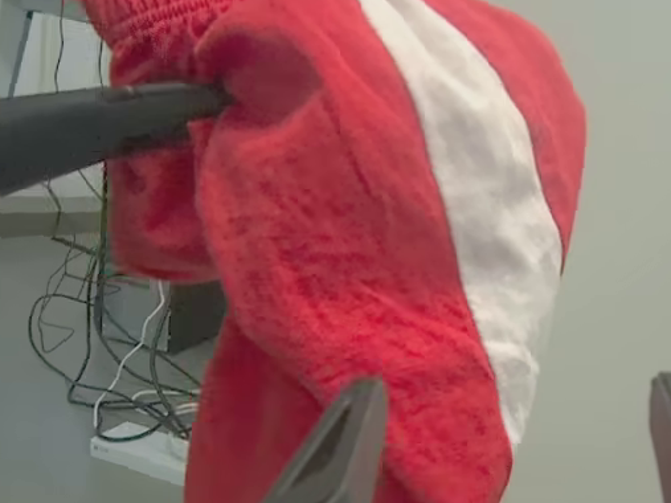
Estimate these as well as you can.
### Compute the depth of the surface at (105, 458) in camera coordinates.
Around 47.8 inches.

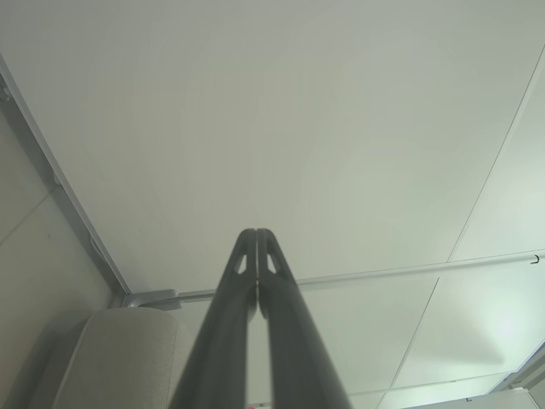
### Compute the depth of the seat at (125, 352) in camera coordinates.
Around 21.7 inches.

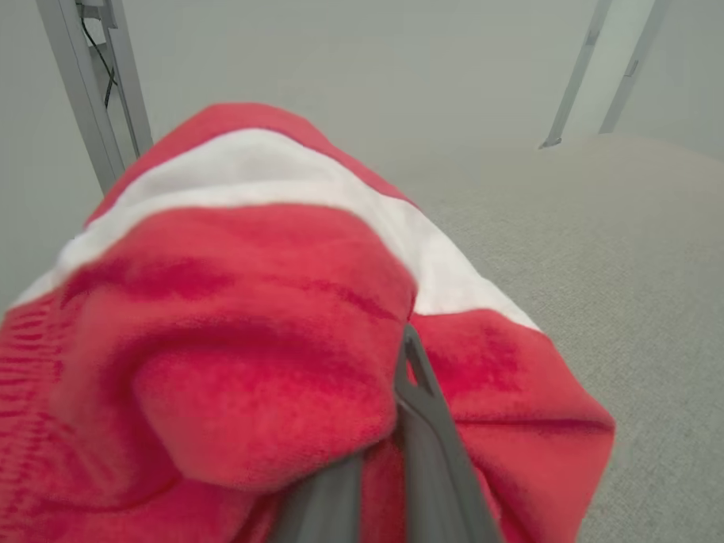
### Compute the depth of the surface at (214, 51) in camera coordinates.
Around 18.4 inches.

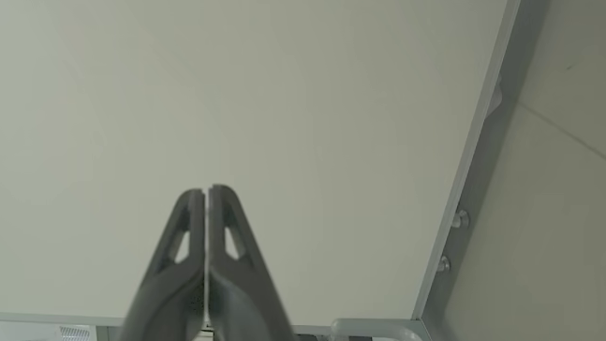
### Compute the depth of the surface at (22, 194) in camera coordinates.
Around 26.7 inches.

